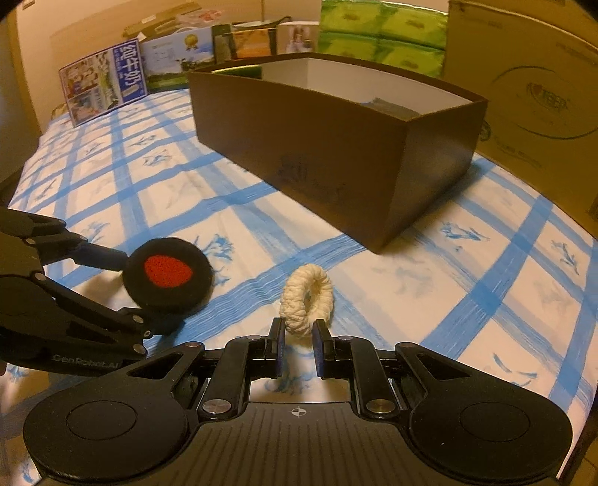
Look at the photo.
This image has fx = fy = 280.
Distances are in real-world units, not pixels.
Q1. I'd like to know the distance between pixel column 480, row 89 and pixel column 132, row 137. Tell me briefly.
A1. Around 63.7 cm, point to point.

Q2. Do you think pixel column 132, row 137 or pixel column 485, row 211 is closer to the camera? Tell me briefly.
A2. Closer: pixel column 485, row 211

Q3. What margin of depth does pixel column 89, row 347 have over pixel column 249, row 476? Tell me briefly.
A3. Close to 5.6 cm.

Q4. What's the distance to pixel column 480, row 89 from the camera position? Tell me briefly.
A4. Approximately 32.3 cm.

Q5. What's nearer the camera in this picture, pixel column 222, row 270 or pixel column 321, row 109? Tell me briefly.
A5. Closer: pixel column 321, row 109

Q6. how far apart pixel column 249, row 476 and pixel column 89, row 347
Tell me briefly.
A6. Close to 10.0 cm.

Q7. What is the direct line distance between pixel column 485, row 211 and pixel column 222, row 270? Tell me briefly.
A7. The distance is about 29.4 cm.

